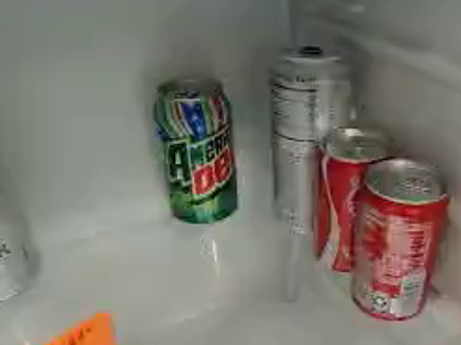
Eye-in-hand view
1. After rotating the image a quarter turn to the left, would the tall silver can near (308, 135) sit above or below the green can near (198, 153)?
above
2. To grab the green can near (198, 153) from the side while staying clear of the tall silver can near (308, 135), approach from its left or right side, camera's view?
left
